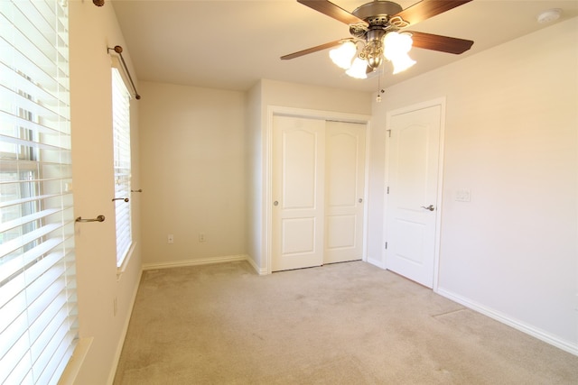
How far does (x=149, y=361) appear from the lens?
198 cm

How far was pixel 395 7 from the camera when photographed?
1.48m

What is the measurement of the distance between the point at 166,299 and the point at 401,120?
11.2 ft

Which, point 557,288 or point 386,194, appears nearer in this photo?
point 557,288

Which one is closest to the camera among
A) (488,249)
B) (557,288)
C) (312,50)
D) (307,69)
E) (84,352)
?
(84,352)

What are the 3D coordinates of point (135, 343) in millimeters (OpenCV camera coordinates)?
(-1167, 1150, 2158)

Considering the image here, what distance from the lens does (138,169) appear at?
11.5 ft

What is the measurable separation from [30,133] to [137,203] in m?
2.61

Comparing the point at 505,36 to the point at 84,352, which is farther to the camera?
the point at 505,36

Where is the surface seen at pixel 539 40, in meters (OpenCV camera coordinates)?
(2.01, -1.22, 2.28)

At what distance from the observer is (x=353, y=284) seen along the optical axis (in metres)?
3.38

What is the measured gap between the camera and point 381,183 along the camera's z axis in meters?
3.96

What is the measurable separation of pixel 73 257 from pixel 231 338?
4.78 ft

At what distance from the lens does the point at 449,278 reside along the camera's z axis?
3.05m

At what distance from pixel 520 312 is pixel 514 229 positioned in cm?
71

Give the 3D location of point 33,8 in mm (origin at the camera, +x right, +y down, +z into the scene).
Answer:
(-810, -585, 903)

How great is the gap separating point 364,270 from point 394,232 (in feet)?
2.16

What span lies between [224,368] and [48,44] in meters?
1.98

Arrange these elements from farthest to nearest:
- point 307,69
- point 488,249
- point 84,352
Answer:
point 307,69
point 488,249
point 84,352

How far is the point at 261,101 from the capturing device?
3527mm

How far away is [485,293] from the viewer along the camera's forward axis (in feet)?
8.86

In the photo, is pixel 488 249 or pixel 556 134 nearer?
pixel 556 134

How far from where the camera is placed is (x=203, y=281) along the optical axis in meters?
3.40
